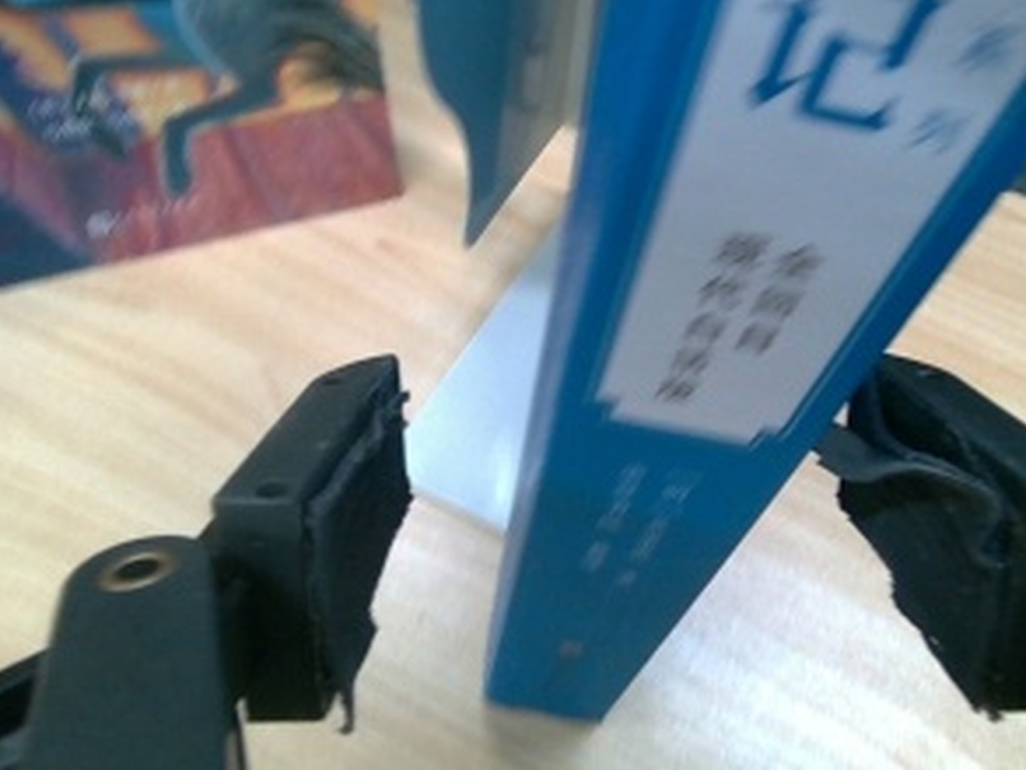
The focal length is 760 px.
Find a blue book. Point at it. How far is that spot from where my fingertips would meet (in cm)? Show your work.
Where the fingertips would meet: pixel (622, 394), depth: about 11.2 cm
Blue book: pixel (845, 71), depth: about 4.9 cm
Forward = object depth - fingertip depth = 4.9 - 11.2 = -6.3 cm
Right of the fingertips: about 1.0 cm
Down from the fingertips: about -2.5 cm
Total distance = sqrt(forward^2 + right^2 + down^2) = sqrt((-6.3)^2 + 1.0^2 + (-2.5)^2) = 6.9 cm
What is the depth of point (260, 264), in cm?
24.7
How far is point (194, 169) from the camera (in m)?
0.236
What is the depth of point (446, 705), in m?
0.172
